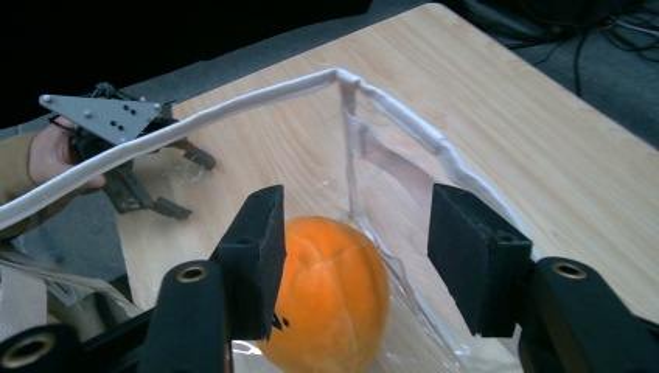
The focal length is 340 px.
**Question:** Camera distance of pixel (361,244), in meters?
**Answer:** Depth: 0.238 meters.

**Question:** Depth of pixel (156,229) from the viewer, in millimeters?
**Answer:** 393 millimeters from the camera.

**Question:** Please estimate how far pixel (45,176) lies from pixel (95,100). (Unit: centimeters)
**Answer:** Looks like 9.2 centimeters.

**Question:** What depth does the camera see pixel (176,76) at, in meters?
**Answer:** Around 1.285 meters.

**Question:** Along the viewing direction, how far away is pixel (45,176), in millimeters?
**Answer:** The depth is 322 millimeters.

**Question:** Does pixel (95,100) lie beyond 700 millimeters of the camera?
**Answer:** No.

